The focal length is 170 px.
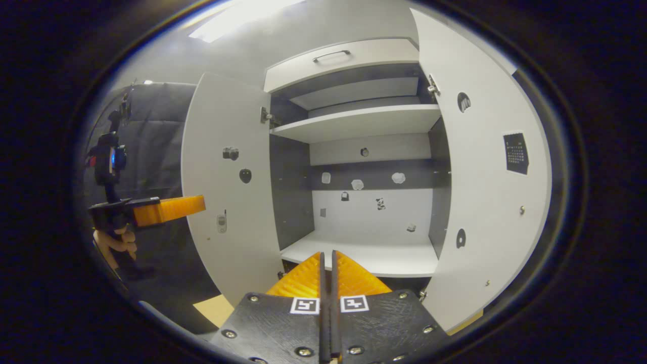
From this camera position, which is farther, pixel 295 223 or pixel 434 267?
pixel 295 223

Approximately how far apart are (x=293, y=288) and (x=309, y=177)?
2.208 feet

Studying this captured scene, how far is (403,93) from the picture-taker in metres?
0.497

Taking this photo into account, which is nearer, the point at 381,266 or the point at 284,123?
the point at 381,266

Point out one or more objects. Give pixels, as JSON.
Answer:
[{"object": "stand", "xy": [108, 162]}]

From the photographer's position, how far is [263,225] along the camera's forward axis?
497mm

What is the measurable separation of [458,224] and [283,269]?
0.611 meters

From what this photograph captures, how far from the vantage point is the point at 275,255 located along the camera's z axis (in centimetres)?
52.8

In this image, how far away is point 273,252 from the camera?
521 mm

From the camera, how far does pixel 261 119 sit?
1.580ft

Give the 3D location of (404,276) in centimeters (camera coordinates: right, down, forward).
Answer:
(20.8, 27.0, 32.5)

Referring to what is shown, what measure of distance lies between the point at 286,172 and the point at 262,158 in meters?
0.130

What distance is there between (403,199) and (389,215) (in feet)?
0.297

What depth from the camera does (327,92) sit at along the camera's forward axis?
54.1cm

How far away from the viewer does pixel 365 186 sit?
0.642m

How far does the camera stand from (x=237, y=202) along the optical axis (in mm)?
420

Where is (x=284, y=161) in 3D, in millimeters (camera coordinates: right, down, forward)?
(-153, -109, 597)

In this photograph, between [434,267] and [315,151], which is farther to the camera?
[315,151]
